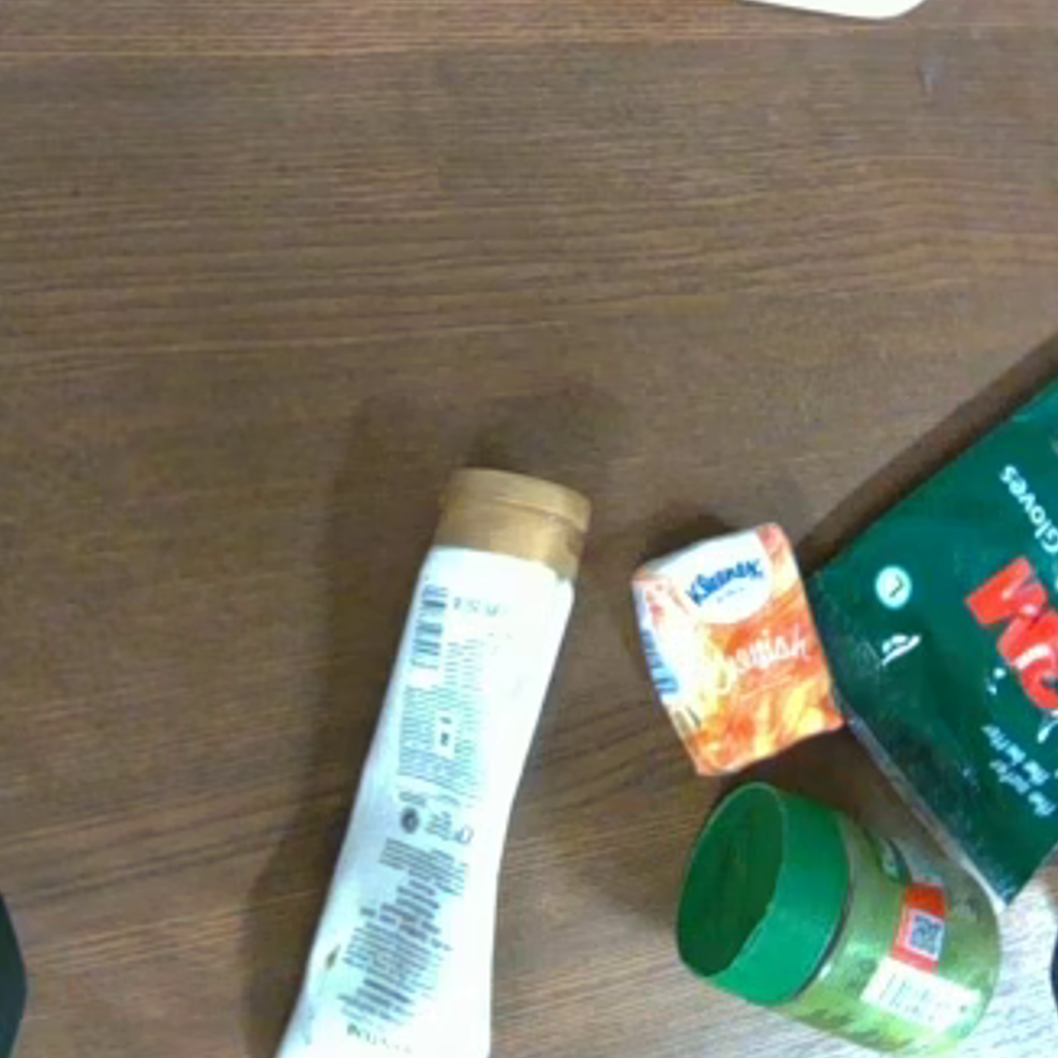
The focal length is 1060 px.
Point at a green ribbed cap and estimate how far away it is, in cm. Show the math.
Position in the image: (770, 877)
Endpoints: (728, 992), (798, 800)
Size in the image = √((798 − 728)² + (992 − 800)²) = 204 px
Real size ≈ 6.2 cm
Depth = focal length × real size ÷ size in the image = 1060 × 6.2 ÷ 204 = 32.2 cm
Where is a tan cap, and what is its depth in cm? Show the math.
Position in the image: (511, 514)
Endpoints: (441, 499), (583, 535)
Size in the image = √((583 − 441)² + (535 − 499)²) = 146 px
Real size ≈ 4.6 cm
Depth = focal length × real size ÷ size in the image = 1060 × 4.6 ÷ 146 = 33.4 cm
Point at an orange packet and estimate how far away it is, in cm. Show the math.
Position in the image: (731, 650)
Endpoints: (698, 543), (768, 753)
Size in the image = √((768 − 698)² + (753 − 543)²) = 221 px
Real size ≈ 7.4 cm
Depth = focal length × real size ÷ size in the image = 1060 × 7.4 ÷ 221 = 35.5 cm
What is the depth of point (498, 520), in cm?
32.2
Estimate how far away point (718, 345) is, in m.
0.394
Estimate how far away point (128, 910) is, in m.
0.327
